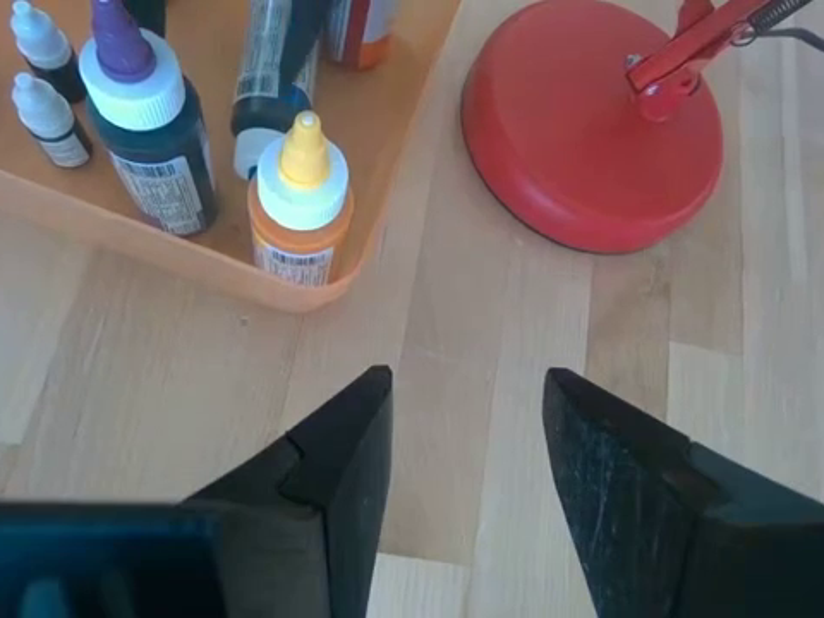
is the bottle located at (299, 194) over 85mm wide No.
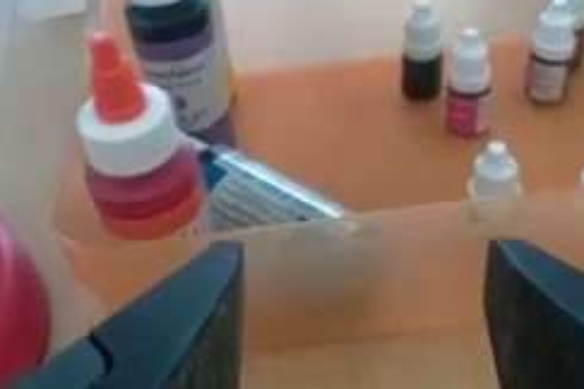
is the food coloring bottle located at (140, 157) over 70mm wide No.
